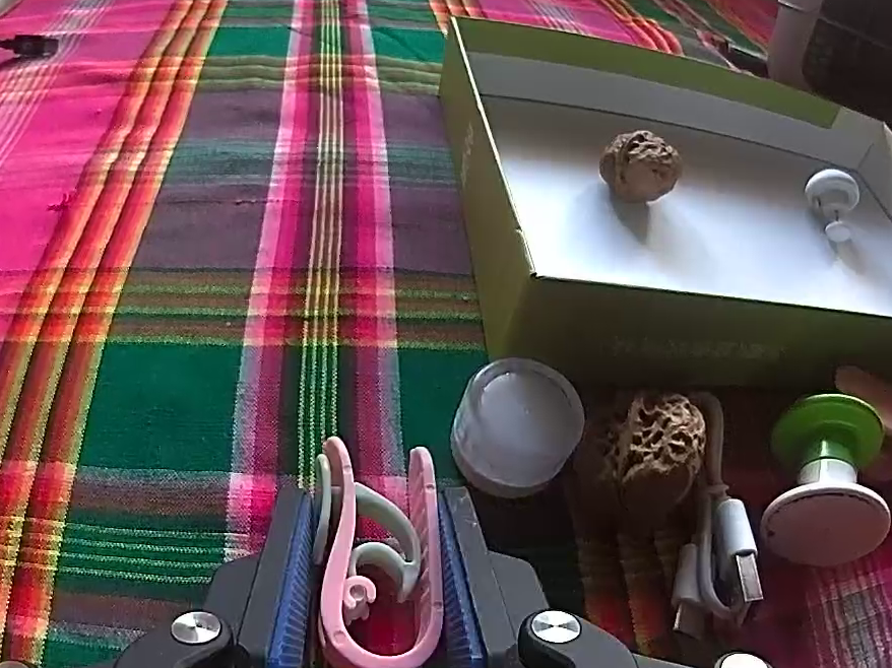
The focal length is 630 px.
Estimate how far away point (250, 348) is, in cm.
15.5
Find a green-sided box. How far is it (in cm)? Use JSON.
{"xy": [758, 302], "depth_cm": 13.0}
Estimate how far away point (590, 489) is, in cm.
12.6
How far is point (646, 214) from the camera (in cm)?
20.1
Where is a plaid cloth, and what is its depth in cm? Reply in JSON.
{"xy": [104, 287], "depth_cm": 16.4}
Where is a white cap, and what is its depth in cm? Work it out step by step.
Position in the image: (521, 420)
Endpoints: (488, 491), (544, 365)
Apparent span = sqrt((544 - 488)**2 + (491 - 365)**2) = 138 px
Real span ~ 3.1 cm
Depth = focal length * real span / apparent span = 630 * 3.1 / 138 = 14.2 cm
